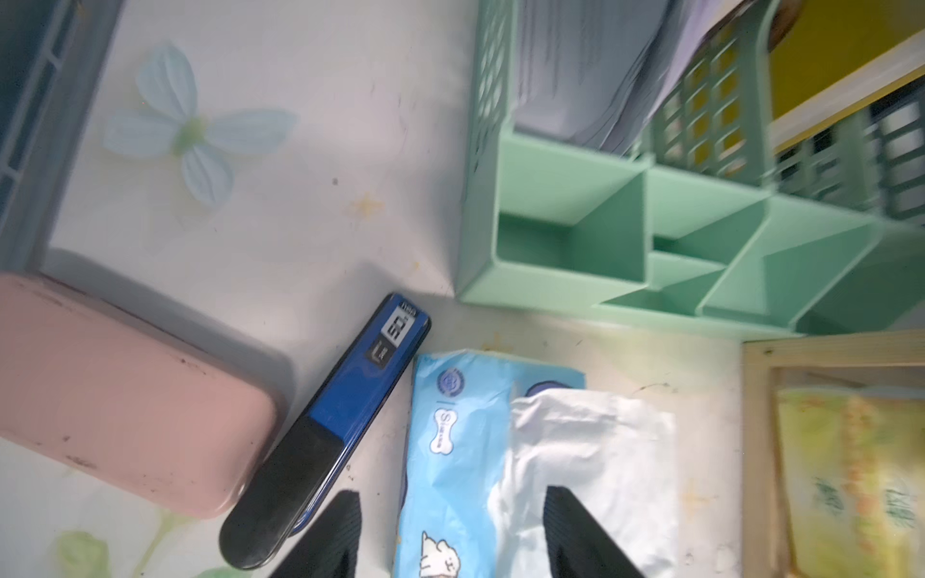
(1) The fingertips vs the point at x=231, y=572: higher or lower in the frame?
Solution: higher
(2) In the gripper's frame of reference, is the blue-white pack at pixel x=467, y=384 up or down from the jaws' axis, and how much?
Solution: down: 2.9 centimetres
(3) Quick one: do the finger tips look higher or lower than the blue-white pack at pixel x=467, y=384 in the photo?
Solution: lower
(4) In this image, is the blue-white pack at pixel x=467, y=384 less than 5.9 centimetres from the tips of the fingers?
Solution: nope
